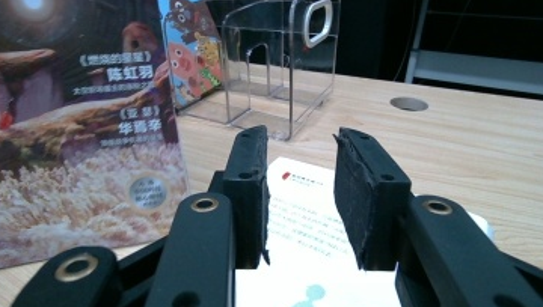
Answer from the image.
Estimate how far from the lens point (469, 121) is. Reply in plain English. Depth: 395 millimetres.
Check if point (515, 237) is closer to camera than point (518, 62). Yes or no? yes
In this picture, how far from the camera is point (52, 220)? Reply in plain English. The camera is 213 millimetres from point (52, 220).
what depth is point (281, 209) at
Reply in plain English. 205 millimetres or so.
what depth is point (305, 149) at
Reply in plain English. 343 millimetres.
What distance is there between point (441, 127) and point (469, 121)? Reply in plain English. The distance is about 47 millimetres.
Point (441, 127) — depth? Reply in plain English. Its depth is about 381 millimetres.
